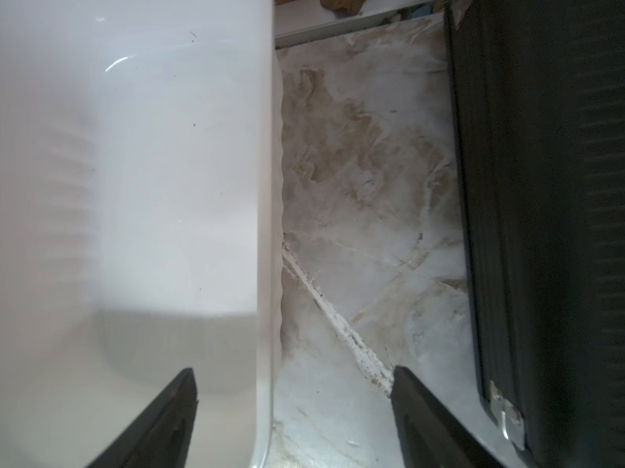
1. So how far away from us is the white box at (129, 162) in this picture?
17.3 cm, roughly.
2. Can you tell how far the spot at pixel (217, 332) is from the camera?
16.8 cm.
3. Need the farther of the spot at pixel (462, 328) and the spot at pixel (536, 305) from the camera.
Looks like the spot at pixel (462, 328).
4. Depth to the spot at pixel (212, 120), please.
About 16.9 cm from the camera.
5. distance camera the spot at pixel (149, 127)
About 17.3 cm from the camera.
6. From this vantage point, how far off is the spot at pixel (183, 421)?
8.2 cm from the camera.
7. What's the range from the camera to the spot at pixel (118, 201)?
17.3 cm from the camera.
